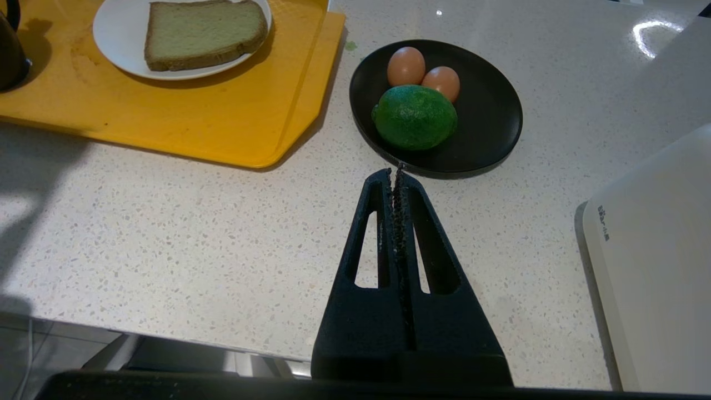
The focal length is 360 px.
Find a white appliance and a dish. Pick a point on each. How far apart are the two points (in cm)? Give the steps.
White appliance: at (655, 255), depth ≈ 26.9 cm
Dish: at (494, 110), depth ≈ 42.3 cm
Gap across the image ≈ 16.2 cm
Depth gap = 42.3 - 26.9 = 15.4 cm
Total distance = sqrt(gap across the image^2 + depth gap^2) = sqrt(16.2^2 + 15.4^2) = 22.4 cm
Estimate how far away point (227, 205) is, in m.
0.34
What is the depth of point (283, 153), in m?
0.36
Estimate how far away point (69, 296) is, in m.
0.29
